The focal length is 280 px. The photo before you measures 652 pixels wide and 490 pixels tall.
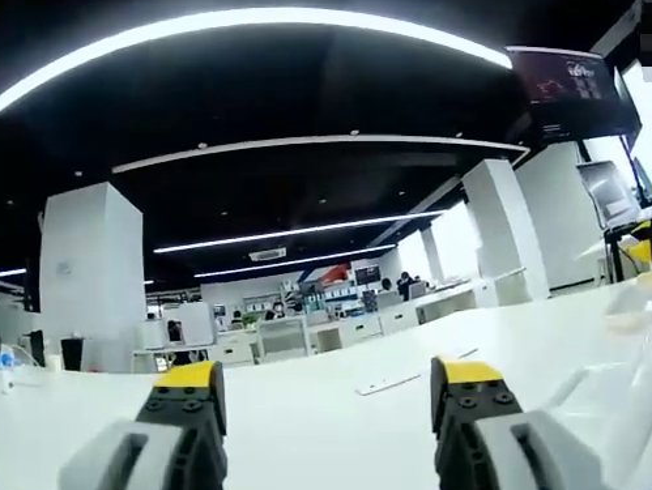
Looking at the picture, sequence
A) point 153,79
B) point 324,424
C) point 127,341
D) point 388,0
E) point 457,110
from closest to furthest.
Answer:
point 324,424 < point 388,0 < point 153,79 < point 127,341 < point 457,110

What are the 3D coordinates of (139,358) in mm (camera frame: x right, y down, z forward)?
(-1814, 1131, 2069)

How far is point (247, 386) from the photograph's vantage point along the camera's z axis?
67.5 cm

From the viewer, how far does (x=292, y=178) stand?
3657mm

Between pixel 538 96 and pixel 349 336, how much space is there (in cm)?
228.5

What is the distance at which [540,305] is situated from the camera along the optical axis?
0.678 metres

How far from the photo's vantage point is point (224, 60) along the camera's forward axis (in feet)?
5.839

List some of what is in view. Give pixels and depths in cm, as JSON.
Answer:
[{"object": "small flat white strip", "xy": [390, 383], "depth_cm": 49.3}, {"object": "white table", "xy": [305, 444], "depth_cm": 29.6}]

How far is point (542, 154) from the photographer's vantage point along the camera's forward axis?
3.600 m

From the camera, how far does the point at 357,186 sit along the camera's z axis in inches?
167.02

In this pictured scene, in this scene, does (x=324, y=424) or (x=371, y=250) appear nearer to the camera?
(x=324, y=424)

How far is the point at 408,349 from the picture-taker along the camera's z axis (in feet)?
2.488

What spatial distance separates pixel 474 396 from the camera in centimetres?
7.0

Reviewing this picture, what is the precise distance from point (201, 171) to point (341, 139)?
171.5 cm

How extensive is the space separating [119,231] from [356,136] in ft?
9.578

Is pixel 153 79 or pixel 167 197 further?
pixel 167 197

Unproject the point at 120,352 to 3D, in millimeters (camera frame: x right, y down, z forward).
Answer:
(-2013, 1083, 2008)

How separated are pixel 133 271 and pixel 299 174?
252.6 centimetres
